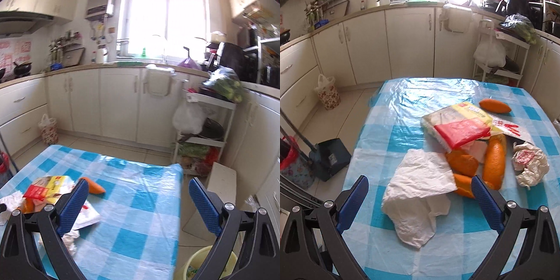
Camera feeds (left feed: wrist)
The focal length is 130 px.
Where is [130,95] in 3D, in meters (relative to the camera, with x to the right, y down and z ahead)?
(-0.080, -0.368, 1.053)

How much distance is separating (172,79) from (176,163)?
595 mm

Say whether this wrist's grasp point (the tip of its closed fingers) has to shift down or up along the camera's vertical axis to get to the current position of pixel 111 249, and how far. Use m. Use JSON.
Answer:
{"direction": "down", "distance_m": 0.159}

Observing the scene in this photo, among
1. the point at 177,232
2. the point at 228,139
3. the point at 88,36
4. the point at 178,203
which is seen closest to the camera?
the point at 177,232

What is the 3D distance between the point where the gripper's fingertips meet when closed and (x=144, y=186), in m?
0.215

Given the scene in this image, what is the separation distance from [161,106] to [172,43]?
36.04 inches

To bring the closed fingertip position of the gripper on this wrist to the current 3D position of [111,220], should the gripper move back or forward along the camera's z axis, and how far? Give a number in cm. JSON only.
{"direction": "forward", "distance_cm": 11.0}

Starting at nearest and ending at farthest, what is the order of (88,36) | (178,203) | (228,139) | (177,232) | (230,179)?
(177,232), (178,203), (230,179), (228,139), (88,36)

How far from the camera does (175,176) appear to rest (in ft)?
1.187

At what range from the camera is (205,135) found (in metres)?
0.818

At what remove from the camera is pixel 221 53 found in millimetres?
732

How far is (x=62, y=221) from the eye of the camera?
5.9cm

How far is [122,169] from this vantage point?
0.379 meters

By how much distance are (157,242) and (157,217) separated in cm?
6.0

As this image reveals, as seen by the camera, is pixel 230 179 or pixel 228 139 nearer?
pixel 230 179

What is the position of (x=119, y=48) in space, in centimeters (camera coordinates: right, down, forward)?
(-25.4, -118.5, 139.2)

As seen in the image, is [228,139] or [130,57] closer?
[228,139]

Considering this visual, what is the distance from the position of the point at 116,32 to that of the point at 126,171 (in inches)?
66.78

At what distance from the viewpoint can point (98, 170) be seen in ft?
1.210

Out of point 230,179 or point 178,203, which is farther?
point 230,179

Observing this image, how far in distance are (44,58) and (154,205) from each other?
2.281m

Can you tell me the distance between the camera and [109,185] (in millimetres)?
325

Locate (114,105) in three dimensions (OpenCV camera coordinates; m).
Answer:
(-0.227, -0.301, 1.127)

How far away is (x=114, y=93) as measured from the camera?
42.36 inches

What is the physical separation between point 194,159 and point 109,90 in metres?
0.887

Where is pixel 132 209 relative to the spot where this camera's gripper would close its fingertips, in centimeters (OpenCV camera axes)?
(-1.8, 11.4, 13.7)

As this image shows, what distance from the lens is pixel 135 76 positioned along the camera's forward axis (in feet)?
3.184
